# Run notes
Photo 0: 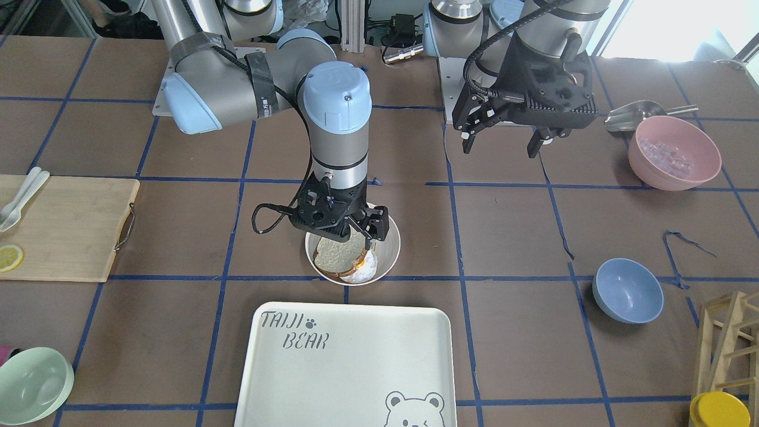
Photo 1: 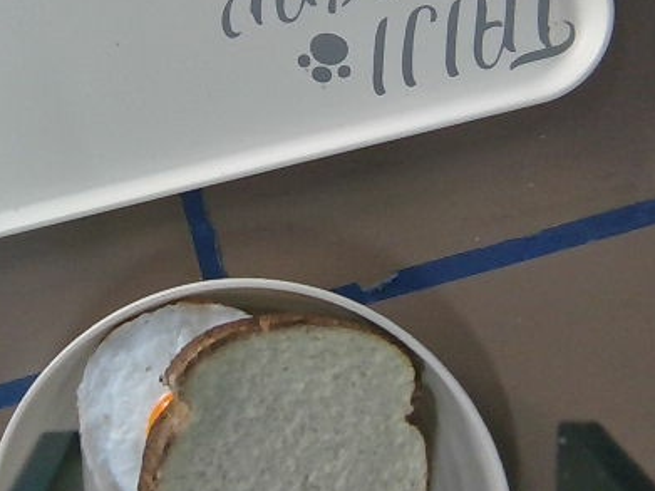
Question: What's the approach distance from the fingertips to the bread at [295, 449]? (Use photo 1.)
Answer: 10.8 cm

